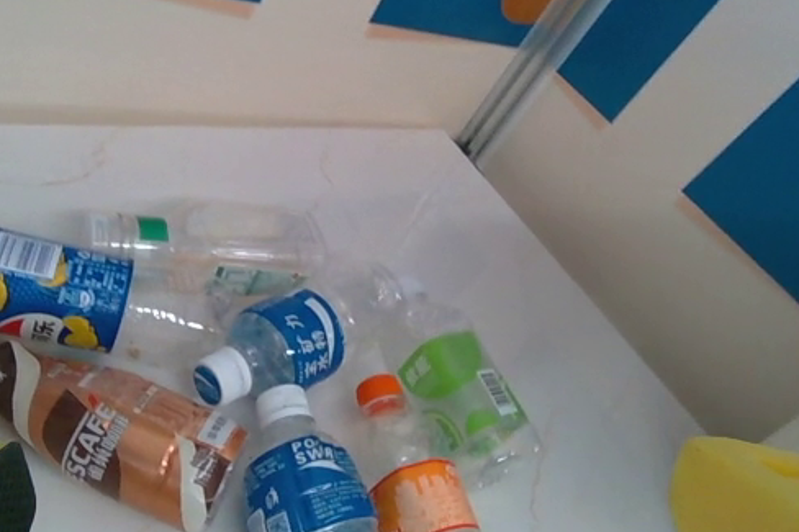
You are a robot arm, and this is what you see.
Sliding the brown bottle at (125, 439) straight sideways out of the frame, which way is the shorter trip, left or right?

left

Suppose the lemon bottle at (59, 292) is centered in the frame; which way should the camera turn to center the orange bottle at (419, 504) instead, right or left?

right

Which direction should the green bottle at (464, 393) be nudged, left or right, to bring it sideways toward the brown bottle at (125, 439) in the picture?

left

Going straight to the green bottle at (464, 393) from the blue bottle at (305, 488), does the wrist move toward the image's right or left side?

right

